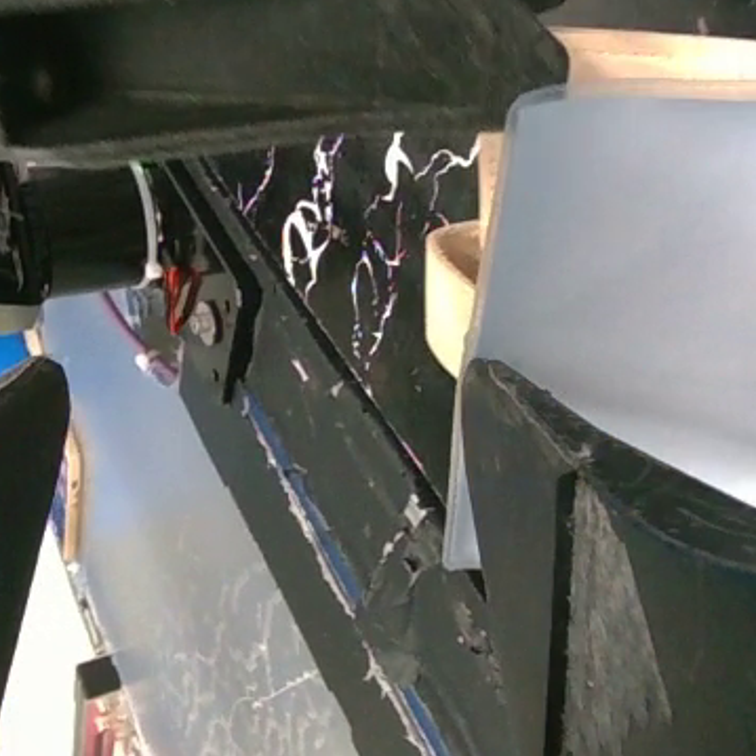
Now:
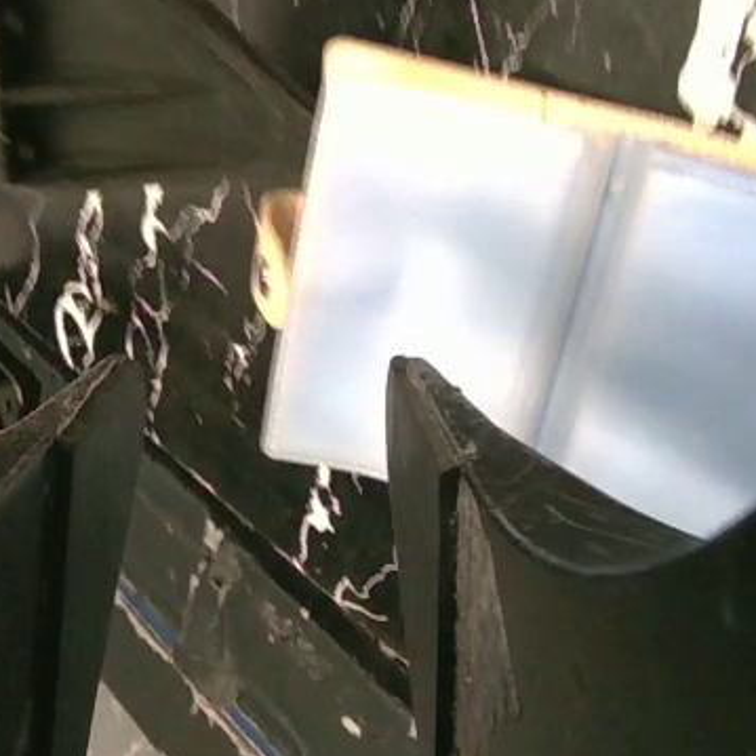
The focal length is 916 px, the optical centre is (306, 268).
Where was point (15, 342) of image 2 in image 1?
[242, 240]
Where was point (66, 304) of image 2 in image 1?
[294, 218]
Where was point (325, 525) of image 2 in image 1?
hidden
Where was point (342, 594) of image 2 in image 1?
hidden
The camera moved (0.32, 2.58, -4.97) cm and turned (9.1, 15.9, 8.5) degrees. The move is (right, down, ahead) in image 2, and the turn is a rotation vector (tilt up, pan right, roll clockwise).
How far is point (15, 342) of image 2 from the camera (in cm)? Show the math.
Match in image 1: (242, 240)
Lens distortion: small
With the camera's turn undone = (242, 240) rotated by (-9.1, -15.9, -8.5) degrees = (-19, 420)
Disparity in y = 420 - 342 = 78 px
Pixels from centre = 420 - 268 = 152 px
Depth = (focal length × move down - pixels from centre × move ahead) / disparity = (916 × 2.58 - 152 × (-4.97)) / 78 = (2363.28 - (-755.44)) / 78 = 3118.72 / 78 = 40.0 cm
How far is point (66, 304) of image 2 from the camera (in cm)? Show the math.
Match in image 1: (294, 218)
Lens distortion: small
With the camera's turn undone = (294, 218) rotated by (-9.1, -15.9, -8.5) degrees = (35, 387)
Disparity in y = 387 - 304 = 83 px
Pixels from centre = 387 - 268 = 119 px
Depth = (focal length × move down - pixels from centre × move ahead) / disparity = (916 × 2.58 - 119 × (-4.97)) / 83 = (2363.28 - (-591.43)) / 83 = 2954.71 / 83 = 35.6 cm
